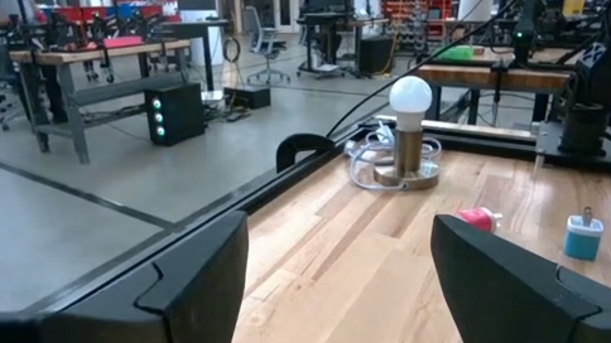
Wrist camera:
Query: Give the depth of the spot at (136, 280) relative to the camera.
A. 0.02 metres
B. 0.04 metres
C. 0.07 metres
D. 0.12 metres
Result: C
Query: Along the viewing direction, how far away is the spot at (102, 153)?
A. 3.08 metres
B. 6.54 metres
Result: A
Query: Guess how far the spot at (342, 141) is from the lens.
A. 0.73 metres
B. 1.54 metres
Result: A
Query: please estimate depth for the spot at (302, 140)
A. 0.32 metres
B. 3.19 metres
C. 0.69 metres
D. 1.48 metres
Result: C
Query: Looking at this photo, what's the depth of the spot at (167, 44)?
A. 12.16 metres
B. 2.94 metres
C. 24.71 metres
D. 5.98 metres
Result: B
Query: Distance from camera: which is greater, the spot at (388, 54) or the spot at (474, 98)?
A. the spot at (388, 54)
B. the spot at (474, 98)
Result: A
